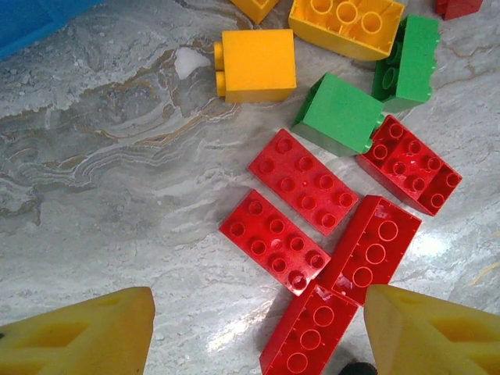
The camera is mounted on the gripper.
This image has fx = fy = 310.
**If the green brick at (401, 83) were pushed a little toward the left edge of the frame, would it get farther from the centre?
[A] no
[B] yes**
[A]

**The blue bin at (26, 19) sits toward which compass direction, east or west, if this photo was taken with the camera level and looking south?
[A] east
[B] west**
[A]

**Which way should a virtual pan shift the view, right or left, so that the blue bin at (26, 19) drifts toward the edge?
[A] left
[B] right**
[B]

